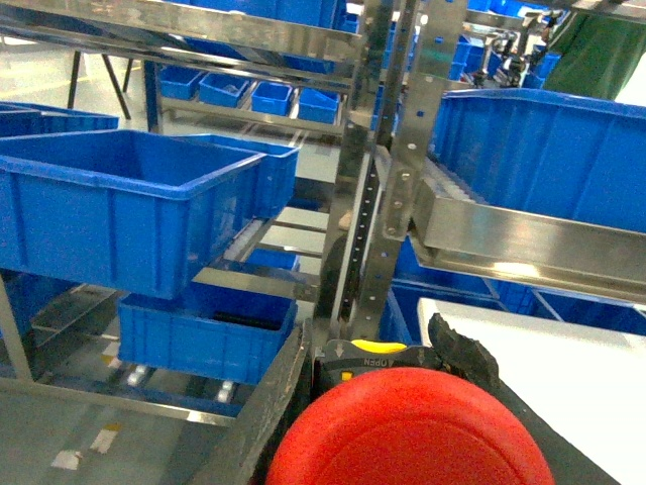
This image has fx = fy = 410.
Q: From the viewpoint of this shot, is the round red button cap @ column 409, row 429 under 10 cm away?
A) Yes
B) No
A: A
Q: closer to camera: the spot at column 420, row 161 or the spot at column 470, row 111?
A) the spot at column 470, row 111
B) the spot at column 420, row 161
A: B
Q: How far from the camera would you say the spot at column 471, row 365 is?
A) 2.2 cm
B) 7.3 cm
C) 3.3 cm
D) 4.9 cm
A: B
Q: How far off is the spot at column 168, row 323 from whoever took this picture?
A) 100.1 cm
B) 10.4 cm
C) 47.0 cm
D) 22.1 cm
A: A
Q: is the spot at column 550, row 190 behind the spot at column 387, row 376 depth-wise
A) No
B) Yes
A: B
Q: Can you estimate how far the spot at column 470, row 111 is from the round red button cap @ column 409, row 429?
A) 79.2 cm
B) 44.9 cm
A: A
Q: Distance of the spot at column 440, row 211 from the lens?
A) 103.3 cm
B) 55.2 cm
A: B
